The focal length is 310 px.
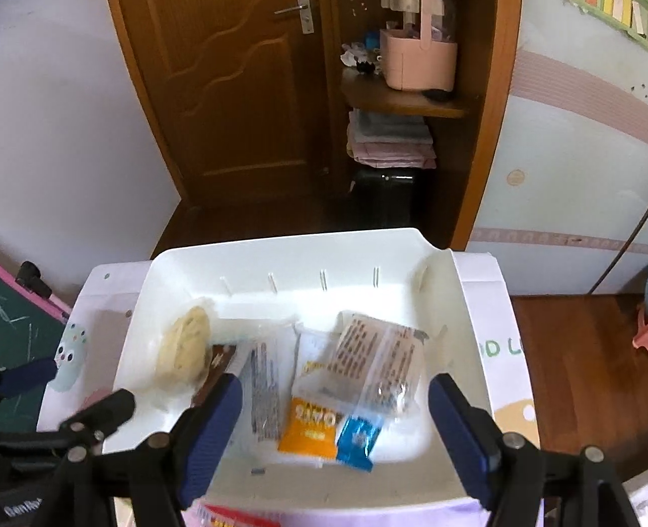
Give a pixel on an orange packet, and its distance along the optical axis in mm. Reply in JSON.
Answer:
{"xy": [309, 427], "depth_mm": 230}

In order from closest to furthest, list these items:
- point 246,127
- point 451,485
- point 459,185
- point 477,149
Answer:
point 451,485
point 477,149
point 459,185
point 246,127

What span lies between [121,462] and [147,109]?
1.550 metres

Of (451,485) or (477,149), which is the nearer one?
(451,485)

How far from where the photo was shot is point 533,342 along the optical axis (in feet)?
3.115

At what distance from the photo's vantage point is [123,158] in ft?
3.508

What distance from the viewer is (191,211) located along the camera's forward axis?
5.178 ft

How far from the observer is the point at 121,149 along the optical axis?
41.27 inches

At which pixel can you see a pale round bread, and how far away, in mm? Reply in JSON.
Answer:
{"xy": [183, 347], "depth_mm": 268}

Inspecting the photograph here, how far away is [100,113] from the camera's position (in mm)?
879

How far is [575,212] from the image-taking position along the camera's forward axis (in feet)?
2.313

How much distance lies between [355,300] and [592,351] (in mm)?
1235

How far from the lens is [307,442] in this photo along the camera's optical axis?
8.83 inches

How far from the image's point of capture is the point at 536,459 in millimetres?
53

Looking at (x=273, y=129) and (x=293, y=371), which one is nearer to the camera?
(x=293, y=371)

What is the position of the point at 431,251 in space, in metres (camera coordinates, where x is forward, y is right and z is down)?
(0.309, 0.112, -0.014)

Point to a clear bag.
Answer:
(379,357)

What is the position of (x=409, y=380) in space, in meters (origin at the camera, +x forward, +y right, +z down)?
(0.229, 0.069, 0.093)

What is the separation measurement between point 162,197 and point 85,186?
531mm

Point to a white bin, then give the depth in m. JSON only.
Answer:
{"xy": [455, 302], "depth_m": 0.255}

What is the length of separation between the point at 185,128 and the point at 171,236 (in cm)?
54.8

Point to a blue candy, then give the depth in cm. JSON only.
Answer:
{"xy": [359, 435], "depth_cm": 23.5}
